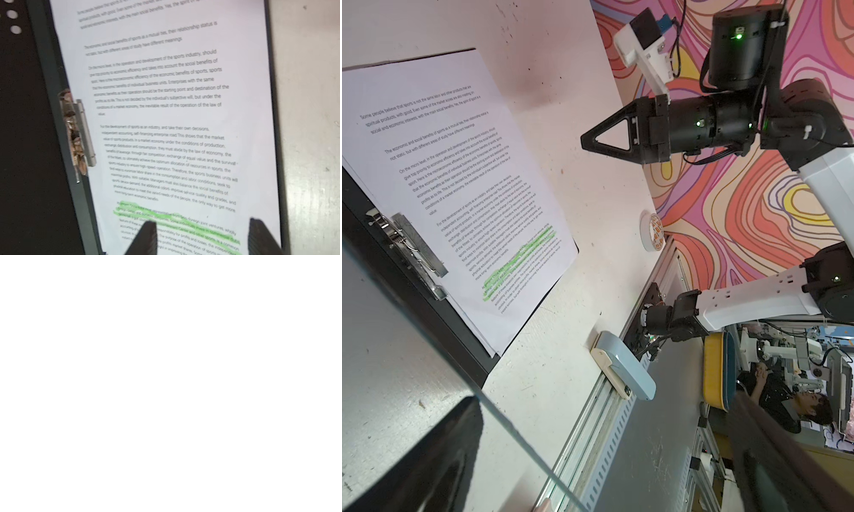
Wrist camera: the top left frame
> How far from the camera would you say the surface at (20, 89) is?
11.5 inches
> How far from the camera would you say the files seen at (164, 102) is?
8.7 inches
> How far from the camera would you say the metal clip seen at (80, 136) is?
12.0 inches
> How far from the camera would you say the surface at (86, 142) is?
11.7 inches
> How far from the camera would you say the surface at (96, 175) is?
12.2 inches
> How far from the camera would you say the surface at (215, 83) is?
7.4 inches
